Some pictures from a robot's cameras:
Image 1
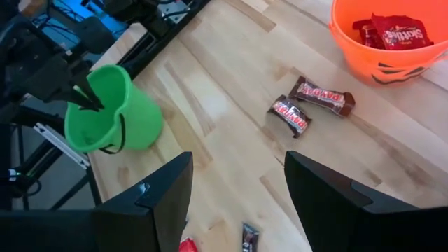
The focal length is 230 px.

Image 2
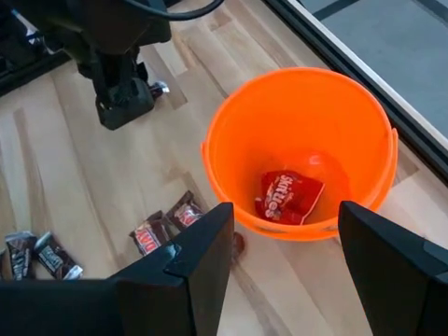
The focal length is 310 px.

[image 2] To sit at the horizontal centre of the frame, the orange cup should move left.
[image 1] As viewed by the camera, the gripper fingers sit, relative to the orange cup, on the left.
